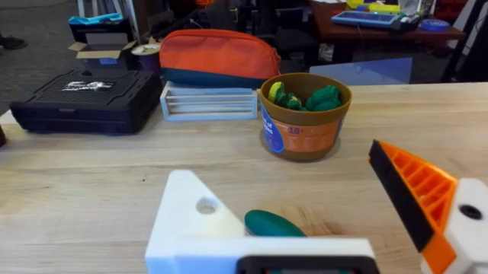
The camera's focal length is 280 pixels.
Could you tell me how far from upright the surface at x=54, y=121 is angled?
1°

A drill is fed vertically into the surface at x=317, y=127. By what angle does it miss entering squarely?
85°

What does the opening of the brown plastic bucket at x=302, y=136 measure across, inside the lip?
13.4 cm

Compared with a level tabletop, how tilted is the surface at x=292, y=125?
84°

